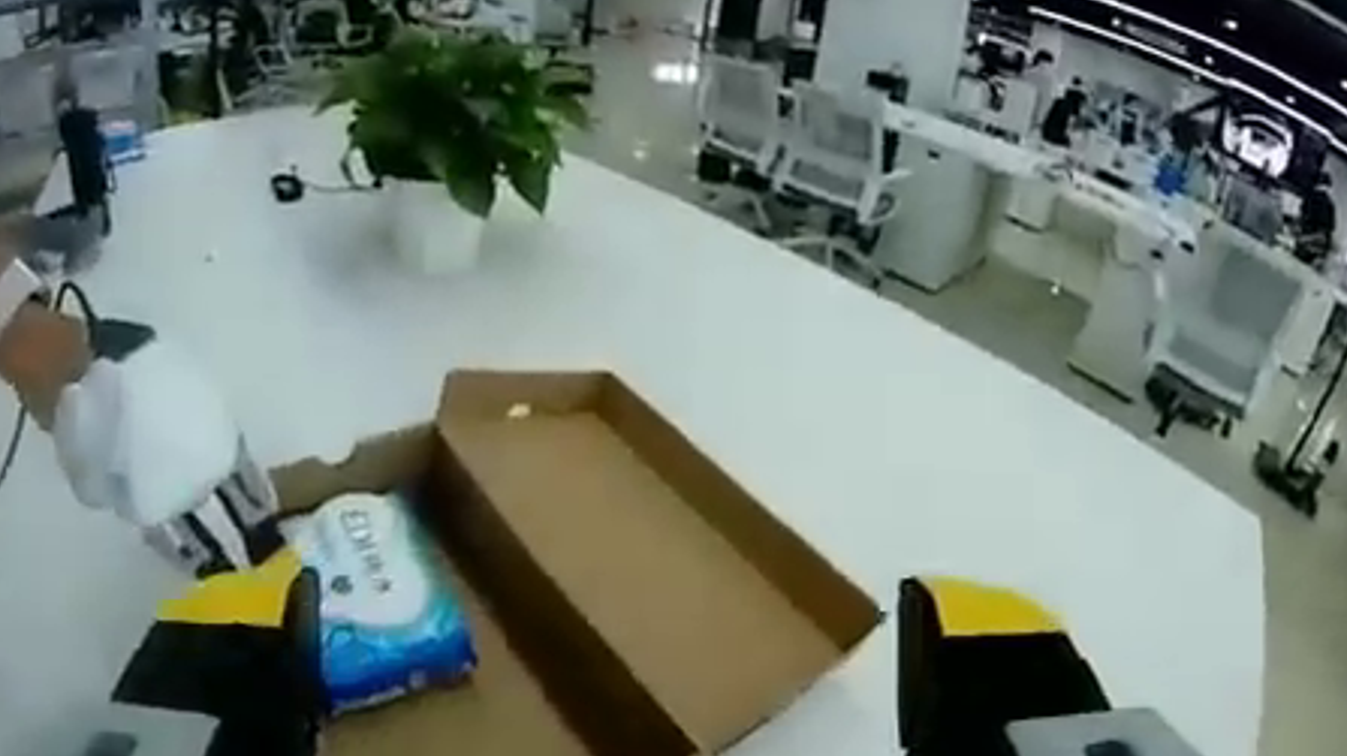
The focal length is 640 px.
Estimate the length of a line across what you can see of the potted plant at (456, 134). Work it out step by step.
Physical span ≈ 28.0 cm
Endpoints: (379, 178), (566, 74)
Span in pixels = sqrt((566 - 379)^2 + (178 - 74)^2) = 214 px
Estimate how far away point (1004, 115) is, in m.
4.593
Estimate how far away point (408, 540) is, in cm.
38.3
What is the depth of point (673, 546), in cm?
40.0
